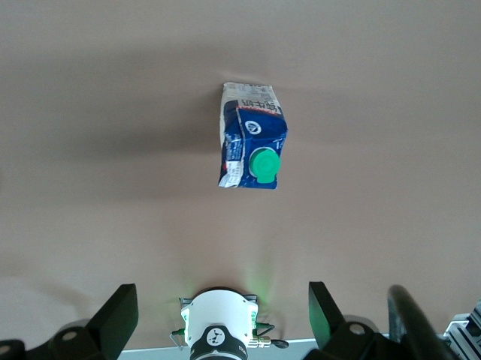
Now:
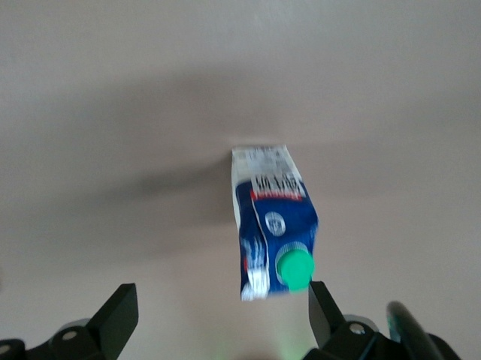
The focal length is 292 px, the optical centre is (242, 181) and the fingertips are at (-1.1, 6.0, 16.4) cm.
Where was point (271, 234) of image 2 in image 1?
[249, 132]
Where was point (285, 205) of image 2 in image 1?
[263, 116]
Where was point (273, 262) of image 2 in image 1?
[248, 156]
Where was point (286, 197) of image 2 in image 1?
[265, 111]
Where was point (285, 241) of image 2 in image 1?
[259, 143]
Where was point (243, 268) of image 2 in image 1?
[224, 162]
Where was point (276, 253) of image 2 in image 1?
[250, 151]
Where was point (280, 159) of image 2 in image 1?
[265, 92]
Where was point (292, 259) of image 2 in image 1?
[263, 154]
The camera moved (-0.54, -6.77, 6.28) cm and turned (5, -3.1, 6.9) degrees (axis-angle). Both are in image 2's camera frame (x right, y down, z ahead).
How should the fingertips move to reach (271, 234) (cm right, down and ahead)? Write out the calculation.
Same point in image 1: (249, 132)
Lens distortion: small
Corrected for the turn = (249, 132) rotated by (-5, 3.1, -6.9) degrees = (260, 156)
Disparity in y = 156 − 234 = -78 px
Pixels from centre = 156 − 181 = -25 px
Depth = (focal length × move down − pixels from centre × move ahead) / disparity = (292 × (-6.77) − (-25) × 6.28) / (-78) = (-1976.84 − (-157)) / (-78) = -1819.84 / (-78) = 23.3 cm
Right of the camera = (x − centre x) × depth / focal length = (271 − 242) × 23.3 / 292 = 2.3 cm
Down from the camera = (y − centre y) × depth / focal length = (234 − 181) × 23.3 / 292 = 4.2 cm
From the fingertips = (right, down, depth) − fingertips = (2.3, 4.2, 23.3) − (-1.1, 6.0, 16.4) = (3.4, -1.8, 6.9) cm
If I closed now, would that point be between the fingertips? no
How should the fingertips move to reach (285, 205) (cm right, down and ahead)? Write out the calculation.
Same point in image 1: (263, 116)
Lens distortion: small
Corrected for the turn = (263, 116) rotated by (-5, 3.1, -6.9) degrees = (272, 139)
Disparity in y = 139 − 205 = -66 px
Pixels from centre = 139 − 181 = -42 px
Depth = (focal length × move down − pixels from centre × move ahead) / disparity = (292 × (-6.77) − (-42) × 6.28) / (-66) = (-1976.84 − (-263.76)) / (-66) = -1713.08 / (-66) = 26.0 cm
Right of the camera = (x − centre x) × depth / focal length = (285 − 242) × 26.0 / 292 = 3.8 cm
Down from the camera = (y − centre y) × depth / focal length = (205 − 181) × 26.0 / 292 = 2.1 cm
From the fingertips = (right, down, depth) − fingertips = (3.8, 2.1, 26.0) − (-1.1, 6.0, 16.4) = (4.9, -3.9, 9.6) cm
If I closed now, would that point be between the fingertips? no
